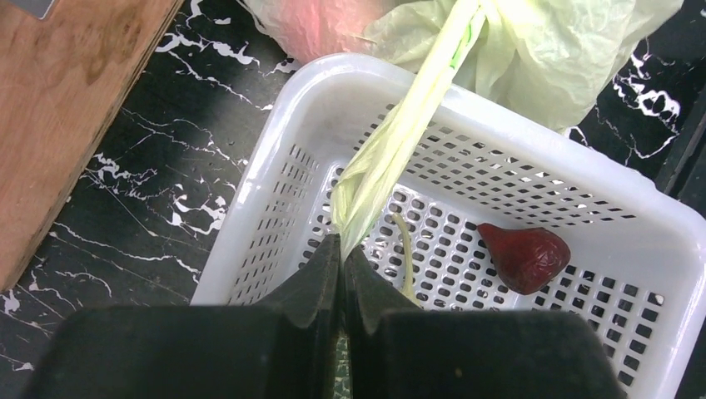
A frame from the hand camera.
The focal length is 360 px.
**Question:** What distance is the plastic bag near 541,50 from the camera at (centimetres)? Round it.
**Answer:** 15 cm

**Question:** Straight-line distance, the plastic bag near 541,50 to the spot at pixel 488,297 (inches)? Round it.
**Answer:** 8 in

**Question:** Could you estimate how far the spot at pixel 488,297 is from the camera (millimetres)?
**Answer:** 292 mm

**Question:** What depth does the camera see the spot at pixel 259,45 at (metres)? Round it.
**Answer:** 0.26 m

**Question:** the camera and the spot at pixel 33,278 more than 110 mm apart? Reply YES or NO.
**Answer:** YES

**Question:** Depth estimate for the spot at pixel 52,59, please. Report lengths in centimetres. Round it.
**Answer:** 23 cm

